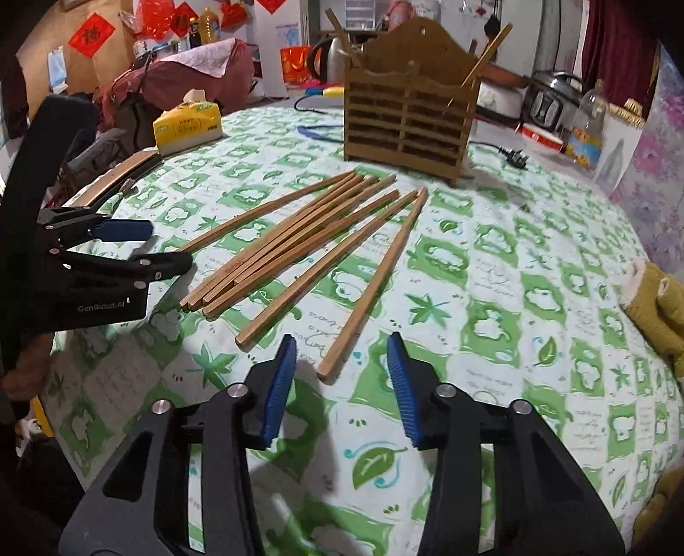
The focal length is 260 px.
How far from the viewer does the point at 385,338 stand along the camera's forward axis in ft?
0.457

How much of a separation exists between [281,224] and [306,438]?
15.4 cm

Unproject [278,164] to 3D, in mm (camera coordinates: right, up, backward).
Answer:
(-75, 130, -285)

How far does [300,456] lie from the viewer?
94mm

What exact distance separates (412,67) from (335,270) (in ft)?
0.721

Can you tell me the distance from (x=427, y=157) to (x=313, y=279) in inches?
7.93

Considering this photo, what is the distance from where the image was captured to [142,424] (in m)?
0.051

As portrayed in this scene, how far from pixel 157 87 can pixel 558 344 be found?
1754 mm

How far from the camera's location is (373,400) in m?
0.115

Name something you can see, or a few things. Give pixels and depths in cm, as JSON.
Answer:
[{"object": "upright slatted wooden holder", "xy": [411, 120], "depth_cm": 24.2}, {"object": "counter", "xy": [513, 300], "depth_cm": 15.6}]

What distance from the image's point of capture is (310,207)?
0.219 m

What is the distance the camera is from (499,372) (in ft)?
0.397

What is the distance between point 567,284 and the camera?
167 millimetres

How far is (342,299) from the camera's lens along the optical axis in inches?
6.20

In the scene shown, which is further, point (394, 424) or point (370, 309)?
point (370, 309)

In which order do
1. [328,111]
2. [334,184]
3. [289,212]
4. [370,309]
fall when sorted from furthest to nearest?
[328,111], [334,184], [289,212], [370,309]

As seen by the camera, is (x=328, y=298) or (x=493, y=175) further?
(x=493, y=175)

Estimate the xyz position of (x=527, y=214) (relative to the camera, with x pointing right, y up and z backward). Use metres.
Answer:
(0.208, 0.067, -0.236)
